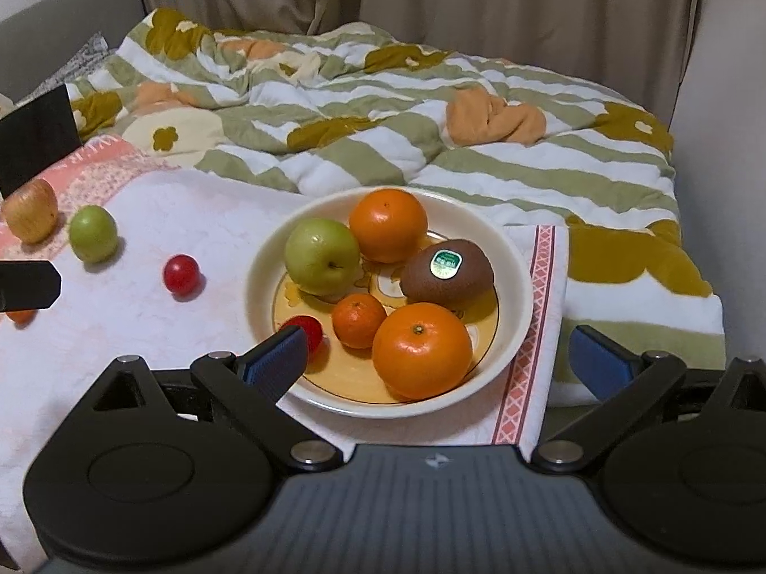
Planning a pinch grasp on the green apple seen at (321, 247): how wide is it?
roughly 5 cm

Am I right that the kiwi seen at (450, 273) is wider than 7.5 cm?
No.

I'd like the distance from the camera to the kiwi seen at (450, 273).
It's about 27 cm away.

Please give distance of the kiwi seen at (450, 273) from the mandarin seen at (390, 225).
It comes to 6 cm.

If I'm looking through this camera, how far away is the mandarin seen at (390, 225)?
The depth is 31 cm.

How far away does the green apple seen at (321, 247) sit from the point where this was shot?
Roughly 27 cm.

